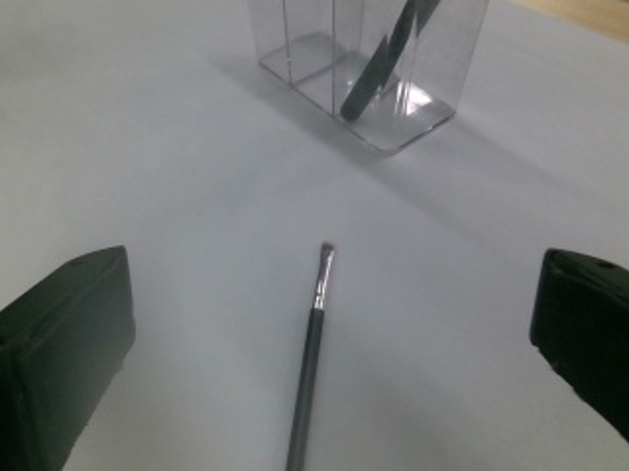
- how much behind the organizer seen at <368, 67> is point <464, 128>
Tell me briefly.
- Roughly 4.1 cm.
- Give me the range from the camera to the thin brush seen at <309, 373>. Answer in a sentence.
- I'd say 15.6 cm.
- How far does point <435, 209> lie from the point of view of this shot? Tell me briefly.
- Estimated at 20.4 cm.
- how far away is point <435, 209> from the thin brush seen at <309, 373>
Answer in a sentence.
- That's roughly 9.9 cm.
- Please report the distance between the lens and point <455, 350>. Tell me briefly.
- 16.4 cm, roughly.
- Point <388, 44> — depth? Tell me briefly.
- Estimated at 17.9 cm.
